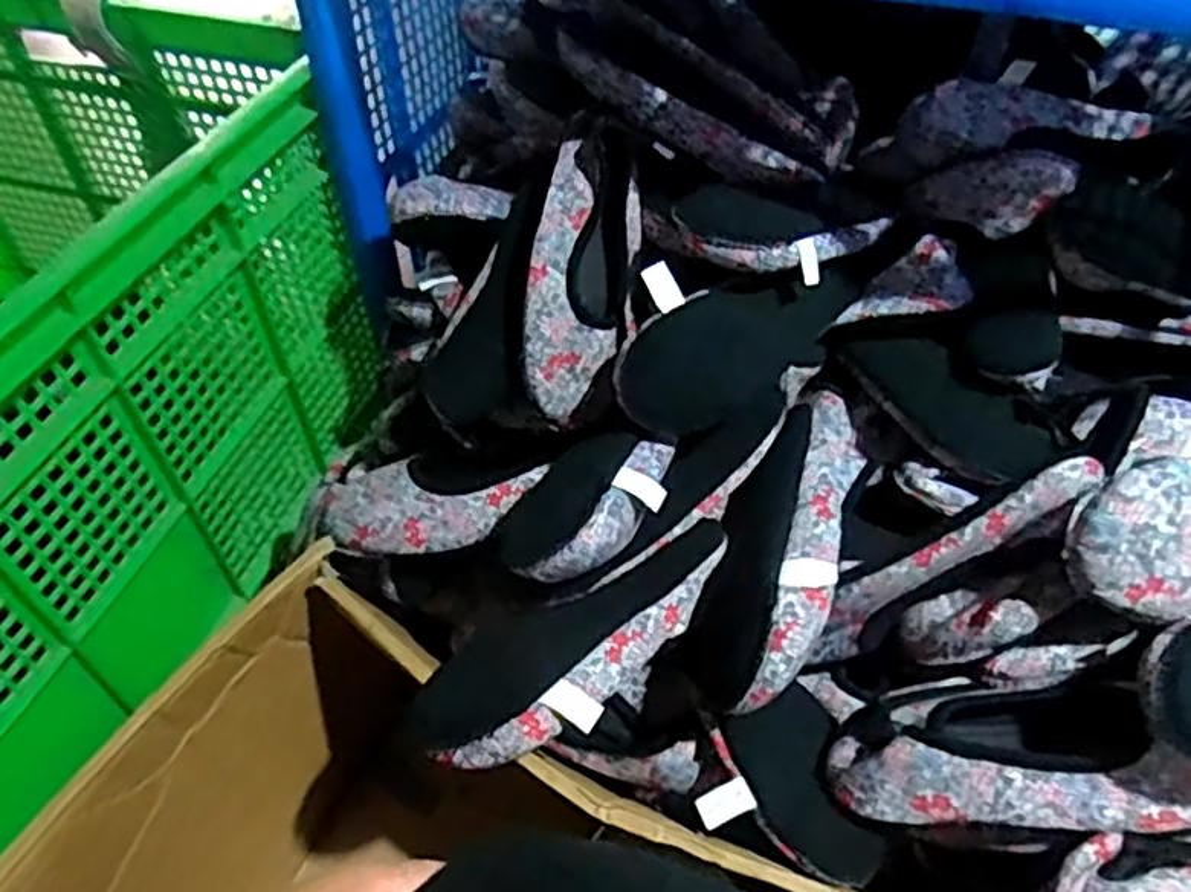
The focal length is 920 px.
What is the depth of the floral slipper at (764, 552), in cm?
67.7
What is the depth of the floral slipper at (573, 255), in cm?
73.0
